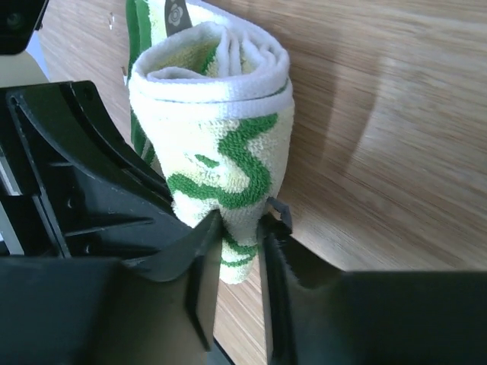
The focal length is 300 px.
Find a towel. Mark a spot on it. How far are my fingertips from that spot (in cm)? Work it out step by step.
Where the fingertips would meet: at (239, 218), depth ≈ 14.9 cm
Towel: at (210, 87), depth ≈ 9.4 cm
Forward = object depth - fingertip depth = 9.4 - 14.9 = -5.5 cm
Right of the fingertips ≈ -0.8 cm
Down from the fingertips ≈ -4.8 cm
Distance = sqrt(forward^2 + right^2 + down^2) = sqrt((-5.5)^2 + (-0.8)^2 + (-4.8)^2) = 7.3 cm
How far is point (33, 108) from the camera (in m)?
0.138
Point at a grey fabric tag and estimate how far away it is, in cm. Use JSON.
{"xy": [178, 20], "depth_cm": 14.7}
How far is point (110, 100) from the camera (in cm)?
30.5
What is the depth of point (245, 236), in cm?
13.9
